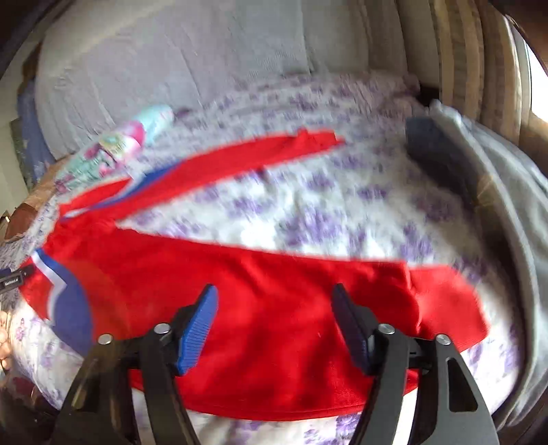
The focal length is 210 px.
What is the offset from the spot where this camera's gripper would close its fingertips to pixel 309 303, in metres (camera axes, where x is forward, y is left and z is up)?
(0.011, -0.023, -0.013)

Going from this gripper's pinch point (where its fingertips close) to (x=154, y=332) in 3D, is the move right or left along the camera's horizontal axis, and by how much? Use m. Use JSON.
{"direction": "left", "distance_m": 0.049}

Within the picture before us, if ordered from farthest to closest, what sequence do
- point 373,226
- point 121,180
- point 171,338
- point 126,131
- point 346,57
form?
point 346,57
point 126,131
point 121,180
point 373,226
point 171,338

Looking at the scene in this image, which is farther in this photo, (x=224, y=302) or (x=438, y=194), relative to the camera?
(x=438, y=194)

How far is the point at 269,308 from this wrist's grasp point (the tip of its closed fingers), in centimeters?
1.9

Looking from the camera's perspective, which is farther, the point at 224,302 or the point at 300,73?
the point at 300,73

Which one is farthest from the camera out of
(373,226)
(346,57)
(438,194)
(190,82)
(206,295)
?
(190,82)

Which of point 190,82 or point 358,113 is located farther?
point 190,82

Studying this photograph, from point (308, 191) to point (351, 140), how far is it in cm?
22.4

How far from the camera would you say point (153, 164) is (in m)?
0.44

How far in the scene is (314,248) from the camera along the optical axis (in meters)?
0.18

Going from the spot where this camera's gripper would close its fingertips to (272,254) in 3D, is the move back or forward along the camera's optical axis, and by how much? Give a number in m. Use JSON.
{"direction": "forward", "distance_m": 0.046}

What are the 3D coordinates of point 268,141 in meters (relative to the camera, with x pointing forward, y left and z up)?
(0.406, 0.014, 0.188)

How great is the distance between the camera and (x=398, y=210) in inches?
8.13

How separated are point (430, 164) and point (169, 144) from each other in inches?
26.74

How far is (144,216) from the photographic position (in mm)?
271

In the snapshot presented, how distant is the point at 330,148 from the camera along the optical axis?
362 millimetres

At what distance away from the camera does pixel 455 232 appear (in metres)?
0.17

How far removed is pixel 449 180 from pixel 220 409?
372 mm

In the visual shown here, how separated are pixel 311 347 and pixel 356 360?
0.06 meters

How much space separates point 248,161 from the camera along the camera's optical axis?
1.129 ft

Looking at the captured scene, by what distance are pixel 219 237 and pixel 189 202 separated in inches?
3.88

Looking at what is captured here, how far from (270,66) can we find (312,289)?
805 mm

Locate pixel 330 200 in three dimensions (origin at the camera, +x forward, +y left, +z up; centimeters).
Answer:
(23.9, -6.4, 3.8)

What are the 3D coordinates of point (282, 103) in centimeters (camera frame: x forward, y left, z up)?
(59.9, -2.3, 42.3)

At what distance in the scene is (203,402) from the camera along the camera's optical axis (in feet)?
0.29

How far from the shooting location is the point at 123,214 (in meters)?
0.29
